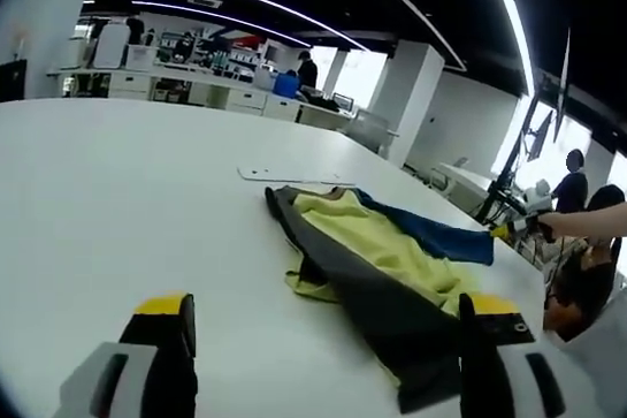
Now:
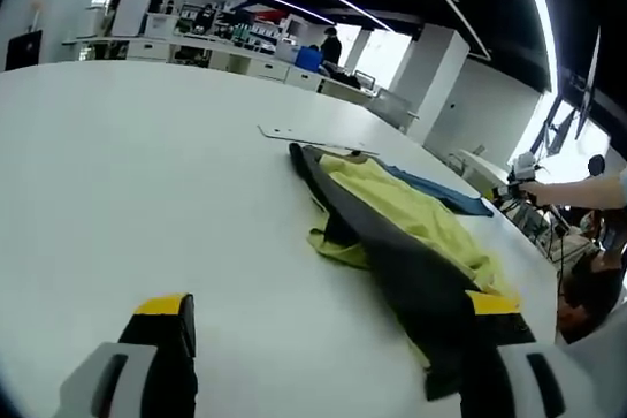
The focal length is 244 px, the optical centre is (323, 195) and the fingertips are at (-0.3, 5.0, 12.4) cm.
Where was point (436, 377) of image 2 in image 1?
[406, 393]
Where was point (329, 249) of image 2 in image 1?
[304, 288]
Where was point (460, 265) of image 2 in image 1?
[428, 292]
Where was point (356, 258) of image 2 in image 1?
[329, 294]
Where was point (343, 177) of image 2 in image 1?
[318, 216]
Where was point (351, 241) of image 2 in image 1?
[324, 280]
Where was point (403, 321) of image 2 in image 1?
[374, 348]
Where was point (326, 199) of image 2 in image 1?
[299, 242]
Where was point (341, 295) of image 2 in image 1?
[316, 329]
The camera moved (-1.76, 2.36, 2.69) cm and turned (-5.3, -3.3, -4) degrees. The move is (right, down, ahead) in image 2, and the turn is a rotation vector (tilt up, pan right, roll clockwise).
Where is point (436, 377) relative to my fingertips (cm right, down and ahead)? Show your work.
In image 1: (406, 393)
Lens distortion: too large to triangulate
Depth ≈ 13.5 cm
Right of the camera ≈ 8.8 cm
Down from the camera ≈ 14.2 cm
From the fingertips = (right, down, depth) - fingertips = (8.8, 14.2, 13.5) - (-0.3, 5.0, 12.4) = (9.1, 9.2, 1.1) cm
Between the fingers? no
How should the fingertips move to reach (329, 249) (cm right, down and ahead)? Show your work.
In image 1: (304, 288)
Lens distortion: too large to triangulate
Depth ≈ 22.5 cm
Right of the camera = (x - centre x) · depth / focal length = (329 - 323) · 22.5 / 244 = 0.6 cm
Down from the camera = (y - centre y) · depth / focal length = (249 - 195) · 22.5 / 244 = 5.0 cm
From the fingertips = (right, down, depth) - fingertips = (0.6, 5.0, 22.5) - (-0.3, 5.0, 12.4) = (0.9, 0.0, 10.1) cm
Between the fingers? no
